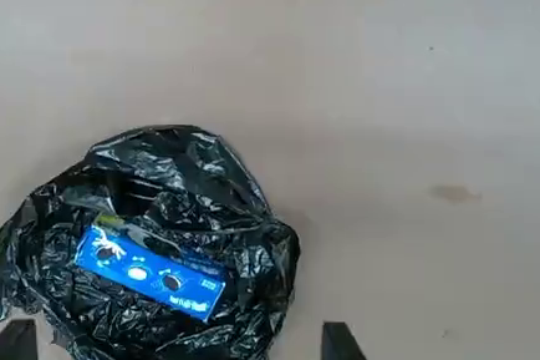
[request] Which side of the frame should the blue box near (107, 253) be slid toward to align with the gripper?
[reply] Right.
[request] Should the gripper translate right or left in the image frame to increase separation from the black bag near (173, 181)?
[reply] Right.
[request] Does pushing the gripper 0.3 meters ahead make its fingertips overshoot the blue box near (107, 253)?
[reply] No.
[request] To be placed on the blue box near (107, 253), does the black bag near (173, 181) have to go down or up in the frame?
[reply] Down.
